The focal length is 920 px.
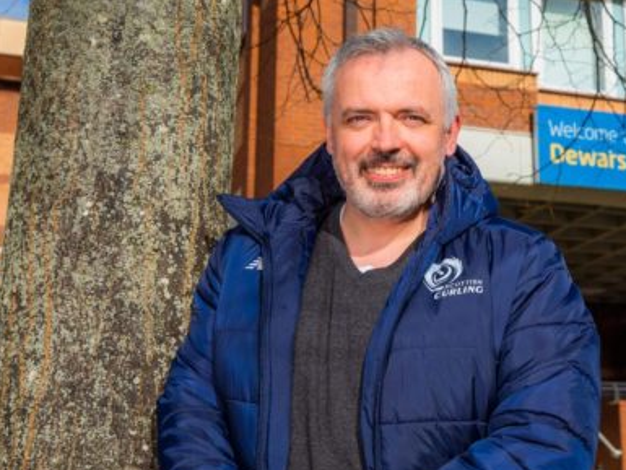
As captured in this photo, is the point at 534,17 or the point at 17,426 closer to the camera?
the point at 17,426

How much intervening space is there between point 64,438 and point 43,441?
0.05 metres

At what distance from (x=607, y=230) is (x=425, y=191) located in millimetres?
14874

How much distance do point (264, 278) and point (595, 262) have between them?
17.9 metres

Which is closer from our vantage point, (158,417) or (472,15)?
(158,417)

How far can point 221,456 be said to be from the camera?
1980 mm

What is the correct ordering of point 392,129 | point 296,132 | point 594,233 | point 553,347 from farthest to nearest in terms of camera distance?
point 594,233 > point 296,132 > point 392,129 > point 553,347

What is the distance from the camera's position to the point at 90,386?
7.22ft

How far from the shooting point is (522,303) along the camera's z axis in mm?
1909

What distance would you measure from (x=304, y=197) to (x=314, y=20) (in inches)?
94.3

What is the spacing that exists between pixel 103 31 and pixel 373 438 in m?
1.24

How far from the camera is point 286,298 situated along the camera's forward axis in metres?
2.06

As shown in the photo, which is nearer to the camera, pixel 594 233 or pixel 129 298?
pixel 129 298

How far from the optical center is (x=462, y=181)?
7.32 ft

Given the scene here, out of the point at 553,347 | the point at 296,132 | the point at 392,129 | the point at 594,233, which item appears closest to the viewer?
the point at 553,347

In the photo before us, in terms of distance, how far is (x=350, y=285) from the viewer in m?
2.11

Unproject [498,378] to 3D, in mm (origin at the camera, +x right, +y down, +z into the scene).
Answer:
(386, 299, 1875)

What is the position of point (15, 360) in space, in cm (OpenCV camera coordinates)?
(-68, 29, 224)

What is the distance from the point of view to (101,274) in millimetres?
2260

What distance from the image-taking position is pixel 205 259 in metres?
2.40

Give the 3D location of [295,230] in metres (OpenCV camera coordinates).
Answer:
(-0.04, -0.01, 2.20)

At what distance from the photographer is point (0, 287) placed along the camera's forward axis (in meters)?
2.39

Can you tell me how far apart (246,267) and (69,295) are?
427 mm
